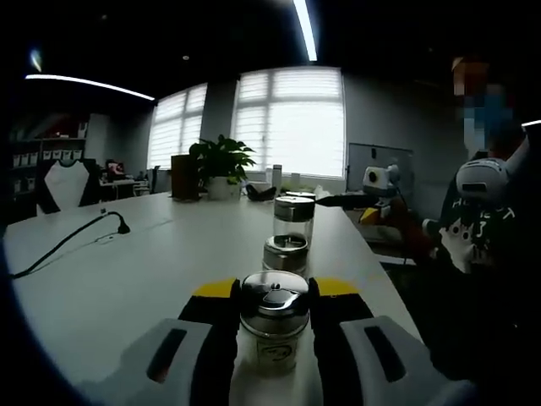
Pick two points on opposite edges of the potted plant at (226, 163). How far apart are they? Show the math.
Physical size ~ 29.3 cm
Opposite edges: (199, 175), (248, 155)
Apparent size = sqrt((248 - 199)**2 + (175 - 155)**2) = 53 px
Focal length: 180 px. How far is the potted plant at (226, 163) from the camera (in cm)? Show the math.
Depth = focal length * physical size / apparent size = 180 * 29.3 / 53 = 99.5 cm
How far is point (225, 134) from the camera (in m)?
2.626
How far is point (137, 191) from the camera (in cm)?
206.5
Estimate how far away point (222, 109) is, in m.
2.598
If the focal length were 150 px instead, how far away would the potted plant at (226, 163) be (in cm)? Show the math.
Depth = focal length * physical size / apparent size = 150 * 29.3 / 53 = 82.9 cm
